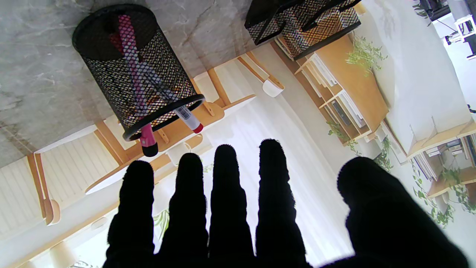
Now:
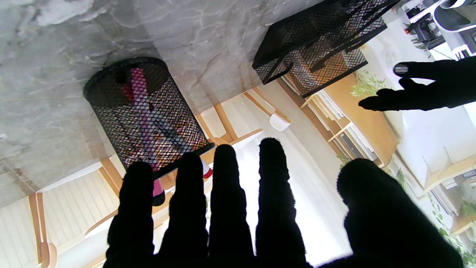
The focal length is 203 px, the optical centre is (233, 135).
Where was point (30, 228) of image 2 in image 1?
[32, 186]
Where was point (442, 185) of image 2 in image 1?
[425, 153]
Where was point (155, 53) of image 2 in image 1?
[142, 1]
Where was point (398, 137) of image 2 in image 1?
[388, 105]
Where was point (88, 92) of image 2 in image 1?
[77, 40]
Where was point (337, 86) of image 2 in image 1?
[332, 53]
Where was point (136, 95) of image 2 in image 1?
[126, 46]
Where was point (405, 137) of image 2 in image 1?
[395, 106]
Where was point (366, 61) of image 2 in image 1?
[359, 22]
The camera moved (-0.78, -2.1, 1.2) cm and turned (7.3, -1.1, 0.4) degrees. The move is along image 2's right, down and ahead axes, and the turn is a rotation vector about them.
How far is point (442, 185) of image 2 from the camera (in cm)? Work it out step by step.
In image 1: (425, 153)
Lens distortion: too large to triangulate
Estimated depth ≈ 63.5 cm
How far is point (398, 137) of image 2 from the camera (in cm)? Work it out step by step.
In image 1: (388, 105)
Lens distortion: small
Corrected for the turn = (388, 105) rotated by (-7.3, 1.1, -0.4) degrees = (392, 130)
Shift in y = 130 - 137 = -7 px, too small to triangulate
Estimated depth ≈ 61.4 cm
